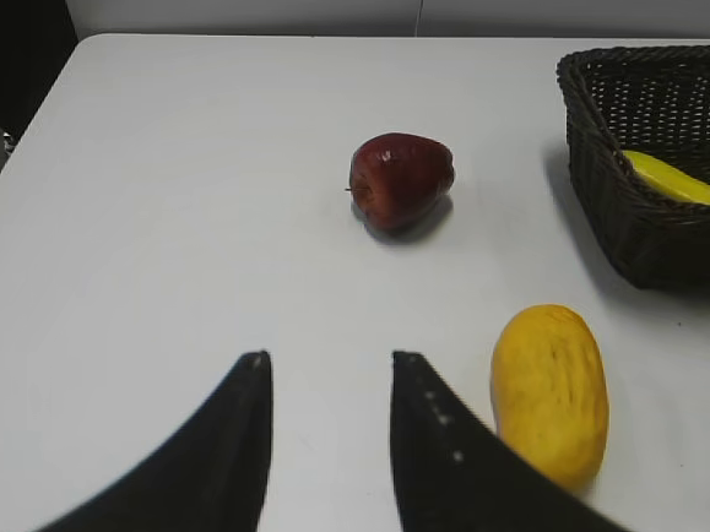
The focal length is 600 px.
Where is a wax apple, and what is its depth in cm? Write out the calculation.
Location: (400, 179)
Endpoints: (364, 143), (431, 210)
Size in the image = √((431 - 364)² + (210 - 143)²) = 95 px
Actual size ≈ 6.7 cm
Distance from the camera = focal length × actual size / size in the image = 600 × 6.7 / 95 = 42.3 cm
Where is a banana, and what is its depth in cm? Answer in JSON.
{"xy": [667, 177], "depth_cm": 41.6}
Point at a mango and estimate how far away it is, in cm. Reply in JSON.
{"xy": [551, 391], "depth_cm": 30.4}
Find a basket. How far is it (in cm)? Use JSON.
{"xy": [629, 210], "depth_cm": 35.4}
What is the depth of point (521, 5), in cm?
63.0
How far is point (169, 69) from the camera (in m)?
0.61
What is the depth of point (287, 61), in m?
0.61
